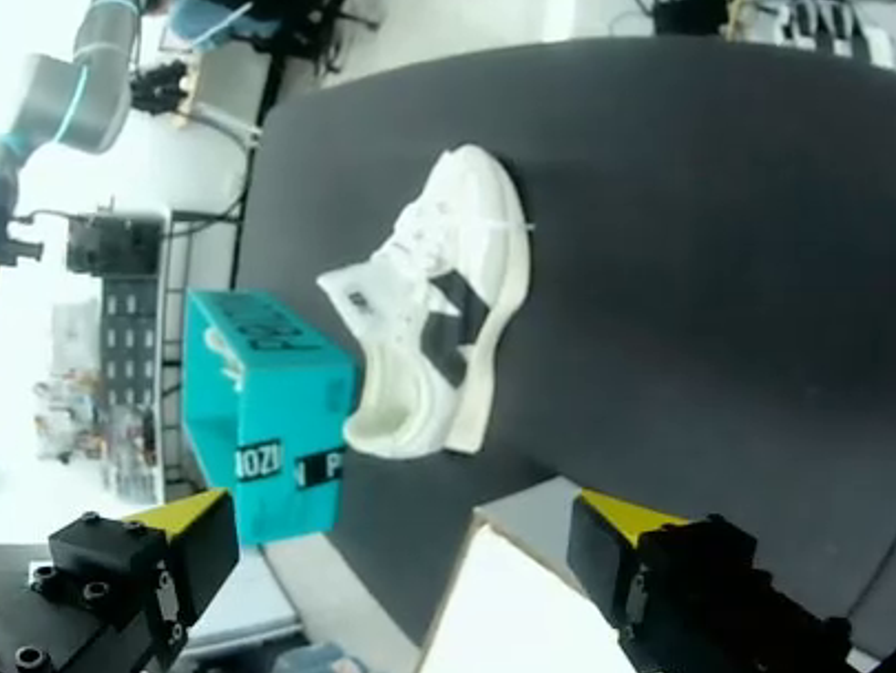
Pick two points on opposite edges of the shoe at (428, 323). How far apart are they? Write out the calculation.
Physical size ≈ 22.0 cm
Endpoints: (419, 199), (438, 448)
Size in the image = √((438 - 419)² + (448 - 199)²) = 250 px
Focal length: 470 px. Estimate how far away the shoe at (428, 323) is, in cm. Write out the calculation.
Distance = focal length × physical size / size in the image = 470 × 22.0 / 250 = 41.4 cm
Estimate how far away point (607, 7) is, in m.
0.974
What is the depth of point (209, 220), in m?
2.966
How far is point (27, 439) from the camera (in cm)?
265.6
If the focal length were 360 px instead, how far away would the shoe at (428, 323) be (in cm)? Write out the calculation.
Distance = focal length × physical size / size in the image = 360 × 22.0 / 250 = 31.7 cm
